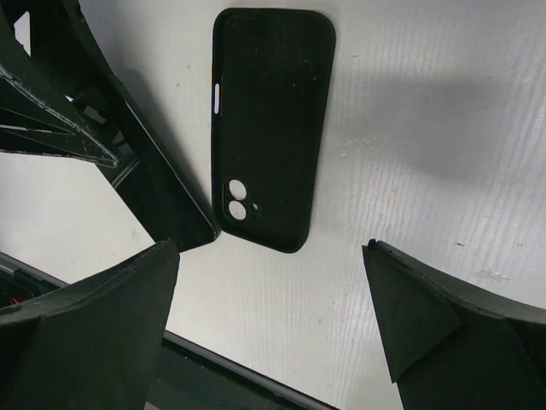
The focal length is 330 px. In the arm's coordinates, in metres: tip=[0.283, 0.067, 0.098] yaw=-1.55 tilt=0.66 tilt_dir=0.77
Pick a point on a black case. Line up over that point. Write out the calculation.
Black case: pixel (271, 53)
Where the gripper would land: (329, 191)
Error right in the picture ≈ -0.039 m
Error up in the picture ≈ 0.081 m
Picture right, in the arm's axes = (cos(yaw), sin(yaw)) = (cos(-1.55), sin(-1.55)) = (0.021, -1.000)
Picture up, in the arm's axes = (-sin(yaw), cos(yaw)) = (1.000, 0.021)
Move = error right · picture right + error up · picture up = -0.039 · (0.021, -1.000) + 0.081 · (1.000, 0.021) = (0.080, 0.041) m
Goal = tip + move = (0.283, 0.067) + (0.080, 0.041) = (0.363, 0.108) m
Length of the move = √(0.080² + 0.041²) = 0.090 m
Lined up to begin with (within 0.02 m)? 0.090 ≥ 0.02, so no
